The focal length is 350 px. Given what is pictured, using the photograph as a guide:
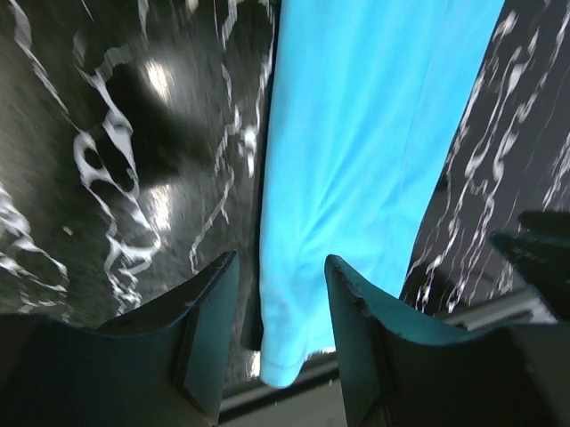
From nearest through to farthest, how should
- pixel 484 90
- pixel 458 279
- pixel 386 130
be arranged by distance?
pixel 386 130, pixel 484 90, pixel 458 279

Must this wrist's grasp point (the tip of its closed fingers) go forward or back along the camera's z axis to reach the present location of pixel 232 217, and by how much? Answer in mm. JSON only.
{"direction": "forward", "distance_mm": 60}

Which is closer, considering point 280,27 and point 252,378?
point 280,27

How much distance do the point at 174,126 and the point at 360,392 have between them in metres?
0.142

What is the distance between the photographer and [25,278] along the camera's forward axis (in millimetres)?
166

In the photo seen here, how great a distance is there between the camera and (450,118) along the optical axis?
0.843 feet

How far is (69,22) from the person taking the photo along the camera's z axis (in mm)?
135

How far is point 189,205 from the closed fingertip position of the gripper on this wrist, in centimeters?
7.2

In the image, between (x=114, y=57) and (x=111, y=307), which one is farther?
(x=111, y=307)

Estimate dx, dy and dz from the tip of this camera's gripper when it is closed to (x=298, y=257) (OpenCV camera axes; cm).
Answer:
(1.0, 0.8, 8.7)

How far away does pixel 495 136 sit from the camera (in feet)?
1.006

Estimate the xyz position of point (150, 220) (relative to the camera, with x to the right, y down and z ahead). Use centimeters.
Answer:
(-7.2, 0.2, 18.5)

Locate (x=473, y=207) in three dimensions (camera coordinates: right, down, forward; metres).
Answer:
(0.183, -0.009, 0.338)

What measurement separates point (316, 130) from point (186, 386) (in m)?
0.161

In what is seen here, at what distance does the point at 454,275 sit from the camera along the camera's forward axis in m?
0.377

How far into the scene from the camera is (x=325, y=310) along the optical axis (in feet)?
0.872

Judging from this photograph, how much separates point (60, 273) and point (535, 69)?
1.255 ft

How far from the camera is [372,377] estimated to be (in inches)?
2.99

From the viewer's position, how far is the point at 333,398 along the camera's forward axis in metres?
0.354

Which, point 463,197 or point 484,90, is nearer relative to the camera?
point 484,90

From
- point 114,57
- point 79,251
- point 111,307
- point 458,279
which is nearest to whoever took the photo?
point 114,57

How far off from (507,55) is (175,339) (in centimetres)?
31.8

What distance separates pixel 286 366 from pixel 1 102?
0.724 feet

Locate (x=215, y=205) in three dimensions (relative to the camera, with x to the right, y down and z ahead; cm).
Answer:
(-4.1, -0.7, 20.0)

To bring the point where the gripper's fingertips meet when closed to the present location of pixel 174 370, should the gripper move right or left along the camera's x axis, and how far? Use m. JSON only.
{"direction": "left", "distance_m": 0.020}

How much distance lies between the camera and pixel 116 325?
7.1 cm

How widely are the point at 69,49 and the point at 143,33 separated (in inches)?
1.18
